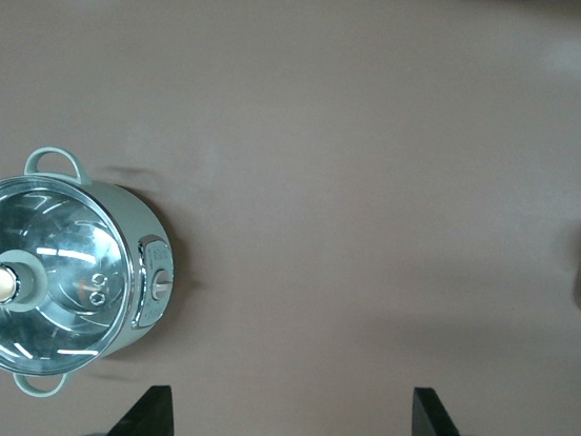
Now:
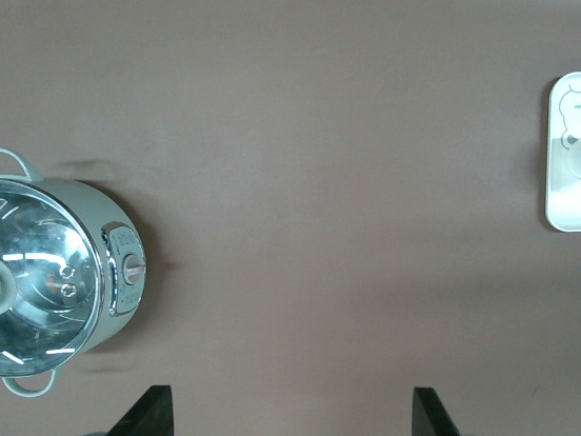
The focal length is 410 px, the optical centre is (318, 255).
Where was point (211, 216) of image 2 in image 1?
[245, 242]
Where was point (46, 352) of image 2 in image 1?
[60, 350]
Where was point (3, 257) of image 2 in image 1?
[37, 251]
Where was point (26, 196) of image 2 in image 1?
[72, 197]
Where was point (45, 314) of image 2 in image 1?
[69, 315]
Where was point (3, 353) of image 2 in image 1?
[19, 348]
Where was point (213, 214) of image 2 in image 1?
[247, 240]
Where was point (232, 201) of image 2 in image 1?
[268, 231]
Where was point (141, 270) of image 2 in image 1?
[169, 286]
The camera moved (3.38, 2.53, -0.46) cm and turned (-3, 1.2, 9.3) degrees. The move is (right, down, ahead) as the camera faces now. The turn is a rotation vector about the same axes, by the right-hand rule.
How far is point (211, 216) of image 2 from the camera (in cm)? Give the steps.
In image 1: (245, 242)
Lens distortion: small
With the camera's turn undone = (245, 242) rotated by (3, -1.2, -9.3) degrees = (233, 233)
Shift in x = 233 − 211 = 22 px
Pixels from centre = 233 − 318 = -85 px
Depth = (focal length × move right − pixels from centre × move ahead) ÷ shift = (410 × 3.38 − (-85) × (-0.46)) ÷ 22 = (1385.8 − 39.1) ÷ 22 = 1346.7 ÷ 22 = 61.2 cm
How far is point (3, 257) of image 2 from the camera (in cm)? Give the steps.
In image 1: (37, 251)
Lens distortion: small
With the camera's turn undone = (37, 251) rotated by (3, -1.2, -9.3) degrees = (26, 276)
Shift in x = 26 − 3 = 23 px
Pixels from centre = 26 − 318 = -292 px
Depth = (focal length × move right − pixels from centre × move ahead) ÷ shift = (410 × 3.38 − (-292) × (-0.46)) ÷ 23 = (1385.8 − 134.32) ÷ 23 = 1251.48 ÷ 23 = 54.4 cm
